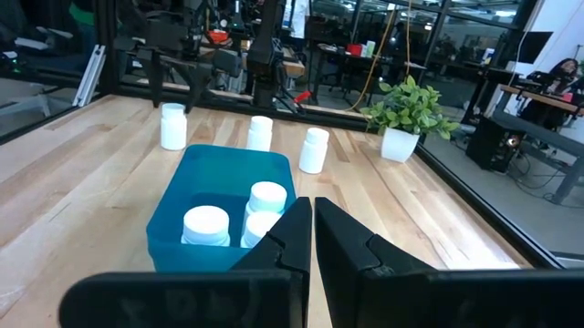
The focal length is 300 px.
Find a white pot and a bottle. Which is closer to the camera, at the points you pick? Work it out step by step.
White pot: at (400, 141), depth ≈ 58.5 cm
Bottle: at (313, 154), depth ≈ 48.6 cm
Compare the depths: 48.6 < 58.5
Closer to the camera: bottle
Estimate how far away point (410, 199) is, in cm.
48.1
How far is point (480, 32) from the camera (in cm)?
351.9
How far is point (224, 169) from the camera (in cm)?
38.0
